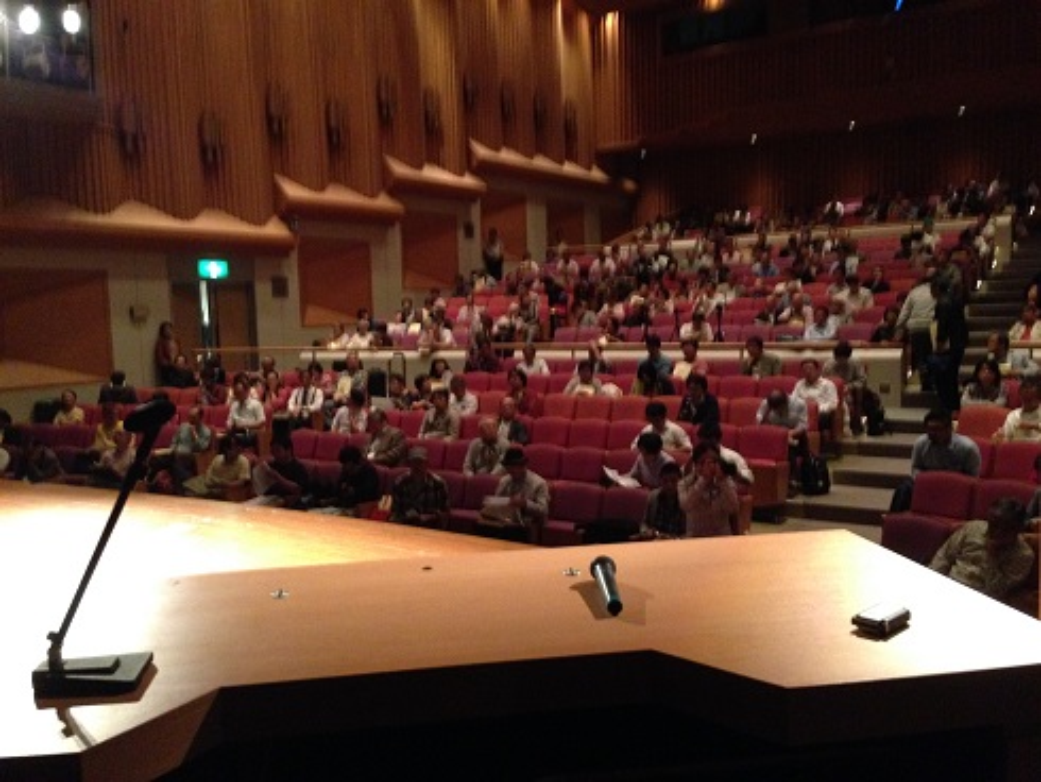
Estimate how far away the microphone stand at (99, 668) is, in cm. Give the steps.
Endpoints: (168, 398), (60, 698)
Real size ≈ 42.3 cm
Apparent size = √((168 − 60)² + (698 − 398)²) = 319 px
Focal length ≈ 990 px
Depth = focal length × real size / apparent size = 990 × 42.3 / 319 = 131.3 cm
